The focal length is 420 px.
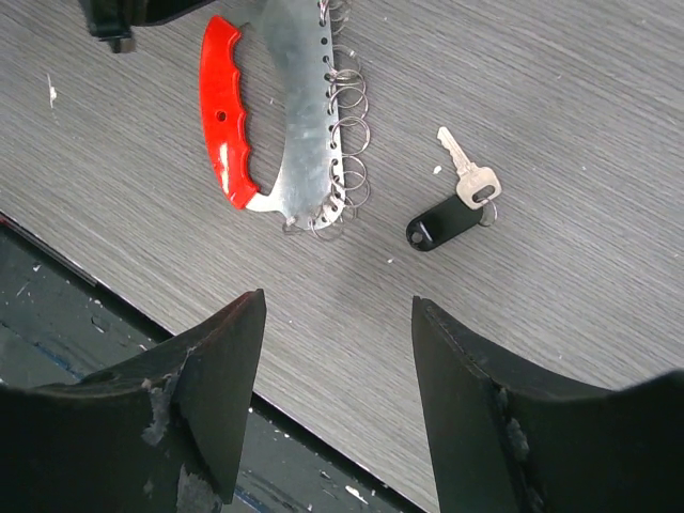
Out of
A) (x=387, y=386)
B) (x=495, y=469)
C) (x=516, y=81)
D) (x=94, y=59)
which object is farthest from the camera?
(x=94, y=59)

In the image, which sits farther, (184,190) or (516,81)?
(184,190)

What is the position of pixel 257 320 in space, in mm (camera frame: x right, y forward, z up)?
(-30, 143, -22)

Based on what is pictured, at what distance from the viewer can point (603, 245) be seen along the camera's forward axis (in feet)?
0.78

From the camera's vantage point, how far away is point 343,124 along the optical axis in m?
0.26

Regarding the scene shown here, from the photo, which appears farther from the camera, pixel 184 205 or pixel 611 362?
pixel 184 205

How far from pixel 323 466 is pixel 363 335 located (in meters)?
0.10

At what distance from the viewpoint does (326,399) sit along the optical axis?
27.7 centimetres

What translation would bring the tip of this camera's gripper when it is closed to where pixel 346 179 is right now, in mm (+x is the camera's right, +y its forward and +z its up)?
(5, 113, 66)

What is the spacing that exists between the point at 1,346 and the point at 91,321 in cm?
8.3

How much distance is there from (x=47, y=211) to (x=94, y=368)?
4.79 inches

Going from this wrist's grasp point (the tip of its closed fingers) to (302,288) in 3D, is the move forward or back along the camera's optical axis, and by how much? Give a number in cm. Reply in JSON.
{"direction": "forward", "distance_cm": 12.5}

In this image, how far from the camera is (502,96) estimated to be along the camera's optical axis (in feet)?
0.79

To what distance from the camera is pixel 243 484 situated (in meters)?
0.29

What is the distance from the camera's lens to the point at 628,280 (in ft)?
0.78

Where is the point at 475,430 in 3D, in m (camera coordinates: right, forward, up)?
(0.025, 0.080, -0.033)

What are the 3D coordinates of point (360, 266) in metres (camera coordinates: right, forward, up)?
(0.011, 0.266, -0.007)

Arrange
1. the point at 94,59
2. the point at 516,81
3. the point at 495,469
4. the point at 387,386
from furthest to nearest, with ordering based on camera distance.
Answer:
the point at 94,59 > the point at 387,386 > the point at 516,81 > the point at 495,469

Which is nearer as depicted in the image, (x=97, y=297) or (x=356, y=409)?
(x=356, y=409)

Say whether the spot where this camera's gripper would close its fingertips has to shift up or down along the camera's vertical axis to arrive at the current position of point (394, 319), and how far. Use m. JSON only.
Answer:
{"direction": "down", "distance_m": 0.022}

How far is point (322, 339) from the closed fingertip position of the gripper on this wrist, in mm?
131

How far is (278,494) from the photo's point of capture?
0.29m

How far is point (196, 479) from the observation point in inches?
3.31

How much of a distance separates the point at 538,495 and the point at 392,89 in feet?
0.77

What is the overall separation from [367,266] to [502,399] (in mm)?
199

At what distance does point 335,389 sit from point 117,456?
22.7 cm

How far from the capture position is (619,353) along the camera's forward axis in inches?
9.48
